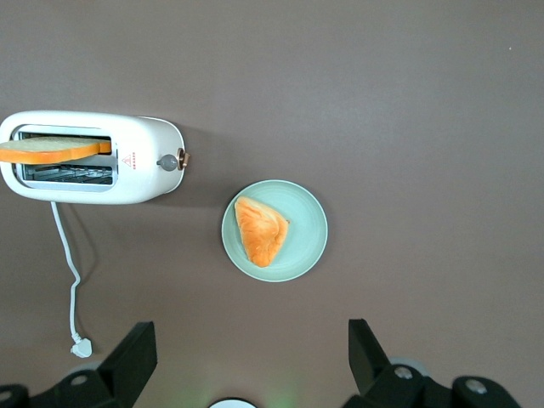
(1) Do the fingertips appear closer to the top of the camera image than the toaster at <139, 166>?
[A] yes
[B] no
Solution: B
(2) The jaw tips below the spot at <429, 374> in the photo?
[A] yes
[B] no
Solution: B
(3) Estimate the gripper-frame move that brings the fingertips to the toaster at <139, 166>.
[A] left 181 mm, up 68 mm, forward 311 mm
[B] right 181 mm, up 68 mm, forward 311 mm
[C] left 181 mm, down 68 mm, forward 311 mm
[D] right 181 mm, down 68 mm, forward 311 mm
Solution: A
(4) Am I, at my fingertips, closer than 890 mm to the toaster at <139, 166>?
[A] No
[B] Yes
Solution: B
